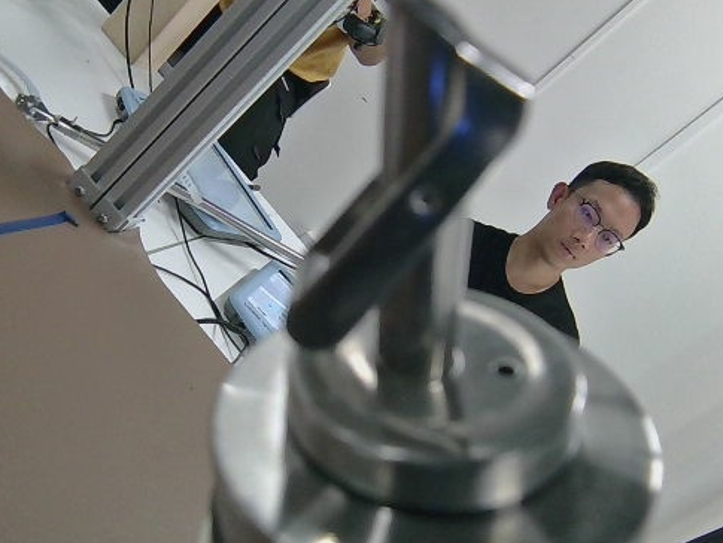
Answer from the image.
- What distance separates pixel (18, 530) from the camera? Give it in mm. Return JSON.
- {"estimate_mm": 367}
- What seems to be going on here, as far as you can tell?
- Someone seems to be watching a robot or gripper setup at a workbench, though the exact task isn't clear.
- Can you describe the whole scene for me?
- The view is tilted, with a blurry, shiny metal device filling the foreground. Behind it, a man with glasses and a black shirt stands against a pale background, and part of another person in yellow and black is visible near the top. On the left are a brown surface with a strip of blue tape, a metal frame bar, cables and some pale blue devices with screens.
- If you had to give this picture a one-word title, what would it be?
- Workshop
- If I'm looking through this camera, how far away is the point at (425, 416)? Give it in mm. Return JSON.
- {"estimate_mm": 135}
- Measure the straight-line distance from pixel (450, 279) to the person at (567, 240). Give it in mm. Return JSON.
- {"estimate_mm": 1421}
